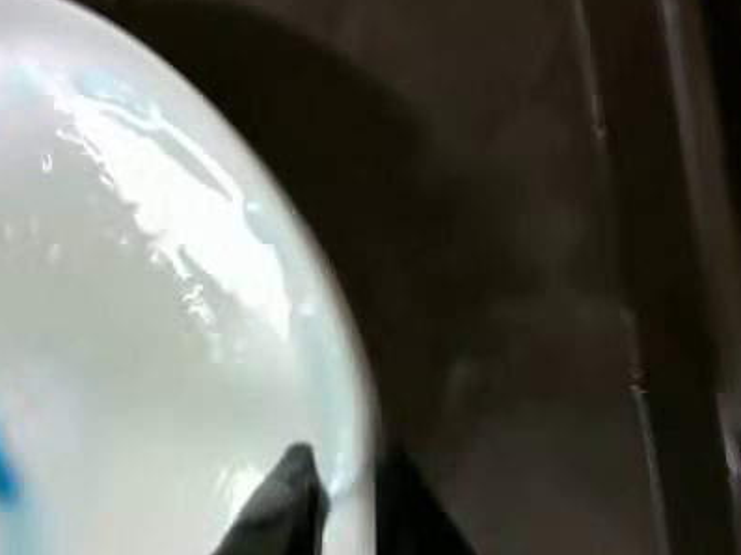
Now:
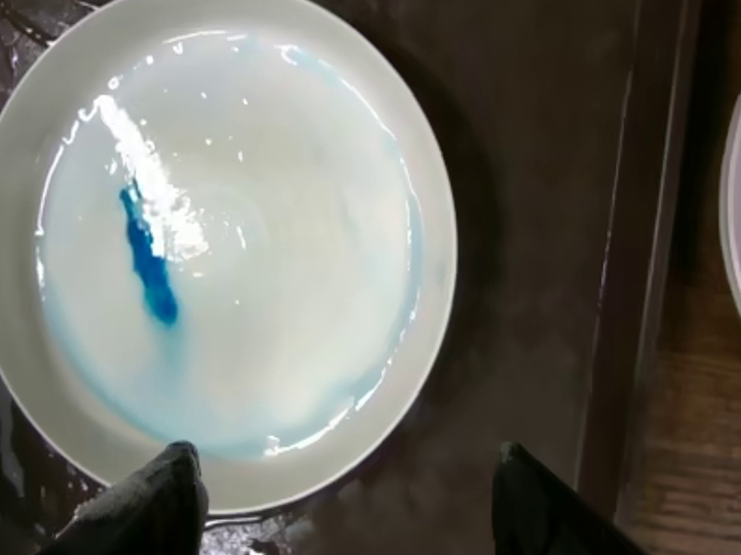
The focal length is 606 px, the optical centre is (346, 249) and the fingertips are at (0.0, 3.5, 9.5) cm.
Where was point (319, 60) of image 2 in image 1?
[118, 83]
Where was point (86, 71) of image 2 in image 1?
out of view
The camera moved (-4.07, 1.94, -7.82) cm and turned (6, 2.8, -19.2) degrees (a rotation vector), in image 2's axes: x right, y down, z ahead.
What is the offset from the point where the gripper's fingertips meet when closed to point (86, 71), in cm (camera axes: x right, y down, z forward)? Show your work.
In image 1: out of view, so can't triangulate
Depth ≈ 23.7 cm
Right of the camera = (x − centre x) × depth ÷ focal length = (86 − 346) × 23.7 ÷ 606 = -10.2 cm
Down from the camera = (y − centre y) × depth ÷ focal length = (71 − 249) × 23.7 ÷ 606 = -7.0 cm
From the fingertips = (right, down, depth) − fingertips = (-10.2, -7.0, 23.7) − (0.0, 3.5, 9.5) = (-10.2, -10.5, 14.2) cm
If I closed now, would that point be between the fingertips? no
